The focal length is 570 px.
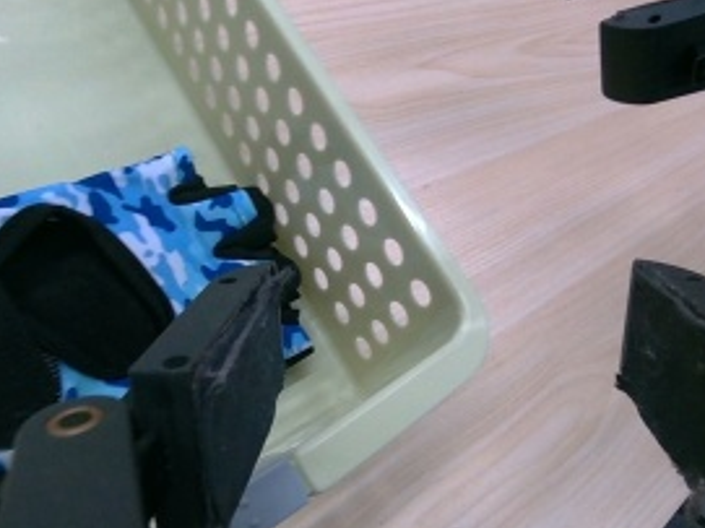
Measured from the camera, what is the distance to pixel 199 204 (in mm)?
205

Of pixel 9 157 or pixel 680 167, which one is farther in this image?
pixel 680 167

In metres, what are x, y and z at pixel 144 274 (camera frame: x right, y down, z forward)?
(-0.065, 0.003, 0.186)

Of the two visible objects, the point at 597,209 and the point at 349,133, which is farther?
the point at 597,209

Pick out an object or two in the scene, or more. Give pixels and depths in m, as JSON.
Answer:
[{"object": "glove", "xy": [55, 297], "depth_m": 0.173}]

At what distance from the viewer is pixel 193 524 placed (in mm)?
72

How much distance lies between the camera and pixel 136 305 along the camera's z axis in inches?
7.28

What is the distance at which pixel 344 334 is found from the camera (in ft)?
0.689

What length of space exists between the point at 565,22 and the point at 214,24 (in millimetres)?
289

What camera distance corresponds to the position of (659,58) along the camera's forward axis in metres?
0.128

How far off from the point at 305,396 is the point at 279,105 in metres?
0.104

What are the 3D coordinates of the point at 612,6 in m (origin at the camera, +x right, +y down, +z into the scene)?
(0.208, -0.207, 0.429)

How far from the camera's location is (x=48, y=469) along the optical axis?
0.061m

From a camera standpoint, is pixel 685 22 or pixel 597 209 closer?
pixel 685 22

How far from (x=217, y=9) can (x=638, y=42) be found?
0.475ft

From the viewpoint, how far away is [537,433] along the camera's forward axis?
0.777 ft

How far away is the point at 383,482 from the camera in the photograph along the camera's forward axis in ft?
0.683
